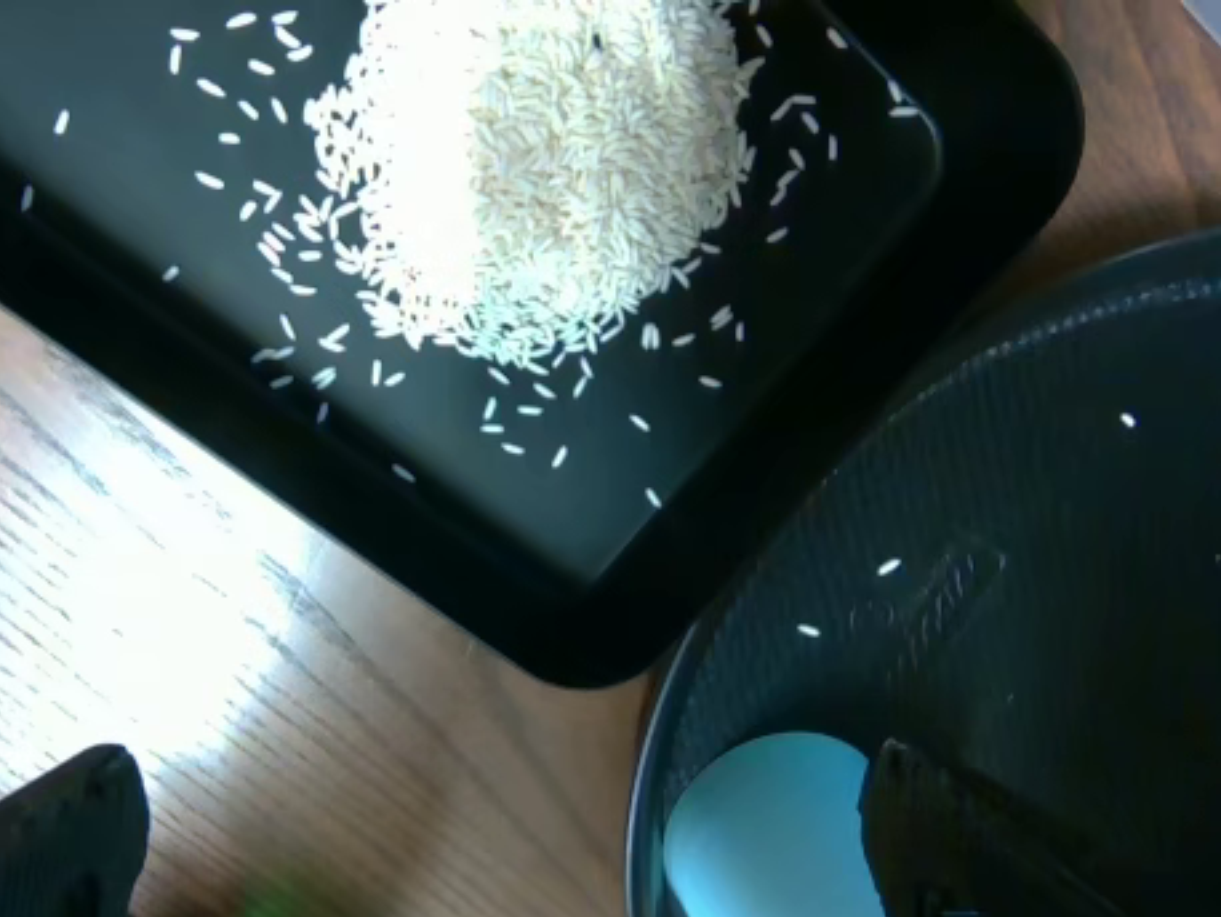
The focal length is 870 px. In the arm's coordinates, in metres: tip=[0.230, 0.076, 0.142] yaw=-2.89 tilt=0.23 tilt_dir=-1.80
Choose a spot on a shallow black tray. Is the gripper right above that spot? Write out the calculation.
Shallow black tray: pixel (574, 574)
Where the gripper would land: (444, 469)
Offset right in the picture ≈ 0.037 m
Offset up in the picture ≈ -0.032 m
Picture right, in the arm's axes = (cos(yaw), sin(yaw)) = (cos(-2.89), sin(-2.89)) = (-0.969, -0.249)
Picture up, in the arm's axes = (-sin(yaw), cos(yaw)) = (0.249, -0.969)
Move = offset right × picture right + offset up × picture up = 0.037 × (-0.969, -0.249) + (-0.032) × (0.249, -0.969) = (-0.044, 0.022) m
Goal = tip + move = (0.230, 0.076) + (-0.044, 0.022) = (0.186, 0.098) m
Distance to move = √((-0.044)² + 0.022²) = 0.049 m
Lined up (within 0.02 m)? 0.049 ≥ 0.02, so no
